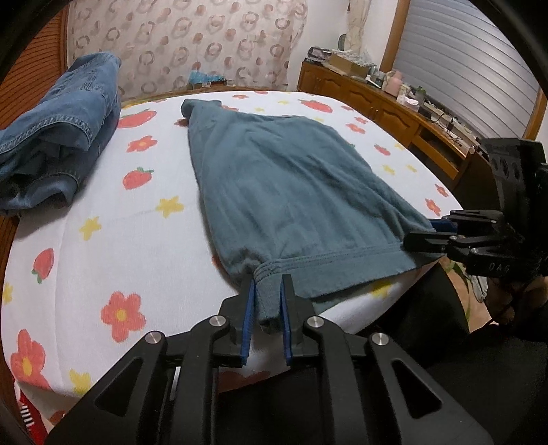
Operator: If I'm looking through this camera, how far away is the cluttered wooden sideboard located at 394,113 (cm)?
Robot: 112.3
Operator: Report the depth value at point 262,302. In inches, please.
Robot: 4.4
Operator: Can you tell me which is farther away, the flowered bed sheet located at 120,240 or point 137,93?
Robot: point 137,93
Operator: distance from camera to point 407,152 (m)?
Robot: 0.355
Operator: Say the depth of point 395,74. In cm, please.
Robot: 116.0
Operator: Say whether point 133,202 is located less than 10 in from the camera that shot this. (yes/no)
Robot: yes
